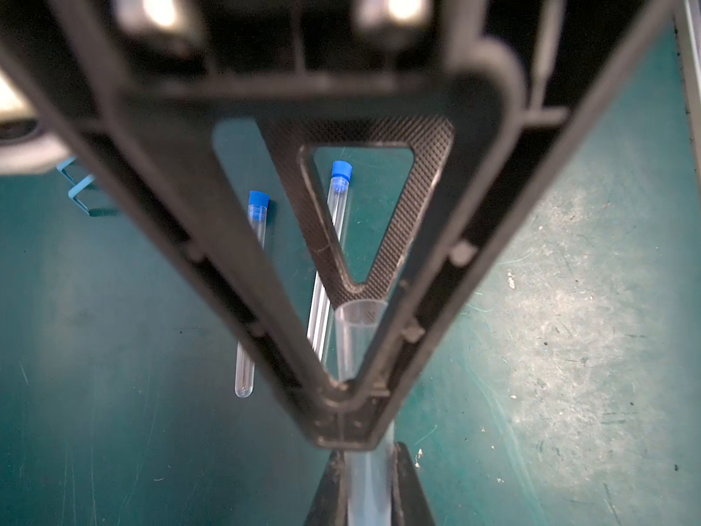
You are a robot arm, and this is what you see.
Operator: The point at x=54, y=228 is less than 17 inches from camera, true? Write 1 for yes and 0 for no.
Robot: 1
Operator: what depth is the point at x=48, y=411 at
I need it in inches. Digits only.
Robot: 11.1
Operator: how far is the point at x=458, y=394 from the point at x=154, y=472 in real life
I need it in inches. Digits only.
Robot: 10.3
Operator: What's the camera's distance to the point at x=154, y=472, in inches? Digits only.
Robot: 9.8
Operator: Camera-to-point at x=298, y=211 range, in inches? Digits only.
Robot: 4.3
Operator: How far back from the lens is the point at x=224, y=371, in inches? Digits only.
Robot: 9.8
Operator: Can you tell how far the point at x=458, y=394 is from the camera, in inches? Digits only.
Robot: 8.1
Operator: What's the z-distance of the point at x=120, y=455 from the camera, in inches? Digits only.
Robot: 10.2
